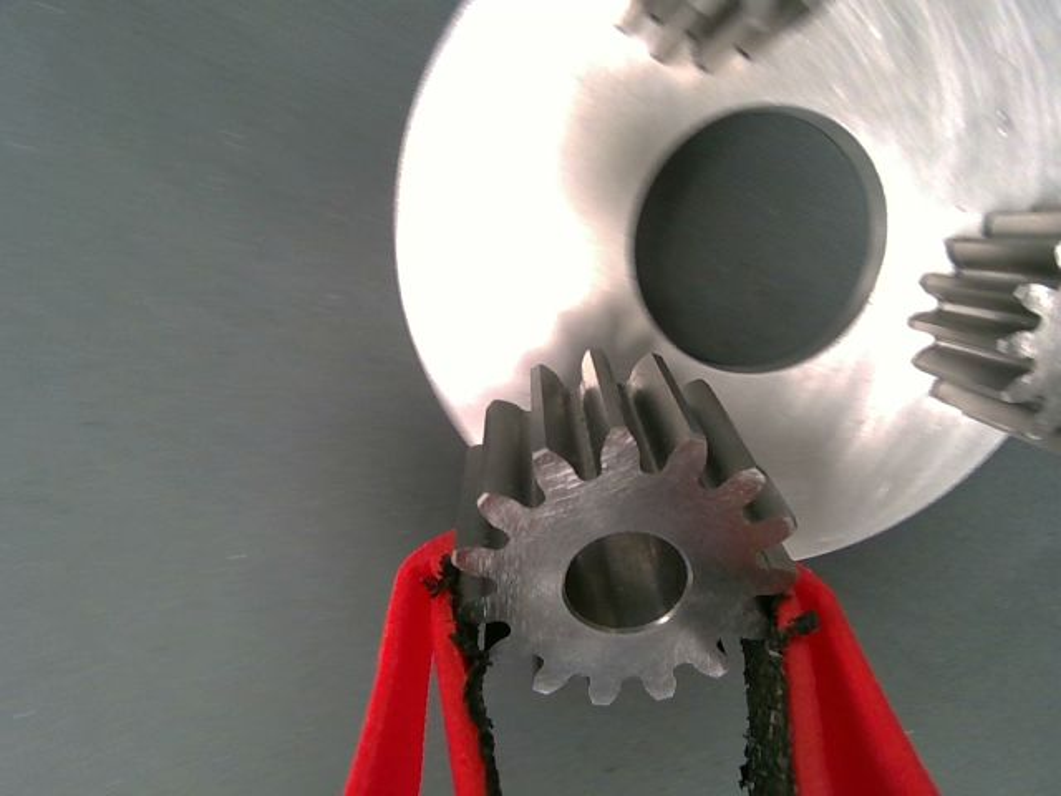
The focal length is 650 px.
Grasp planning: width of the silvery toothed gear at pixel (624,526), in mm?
It's about 38 millimeters across.
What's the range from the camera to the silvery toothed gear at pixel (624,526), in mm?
Maybe 75 millimeters.
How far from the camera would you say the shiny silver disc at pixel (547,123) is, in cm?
Depth: 11.2 centimeters.
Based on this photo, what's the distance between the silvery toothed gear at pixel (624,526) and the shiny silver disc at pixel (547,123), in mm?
The distance is about 74 millimeters.
